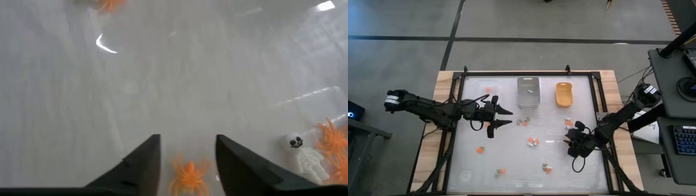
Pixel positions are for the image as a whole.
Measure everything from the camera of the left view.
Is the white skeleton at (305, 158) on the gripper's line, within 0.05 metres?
no
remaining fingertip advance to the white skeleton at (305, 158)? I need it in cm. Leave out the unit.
1.3
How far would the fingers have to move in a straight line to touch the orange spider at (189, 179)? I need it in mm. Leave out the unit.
34
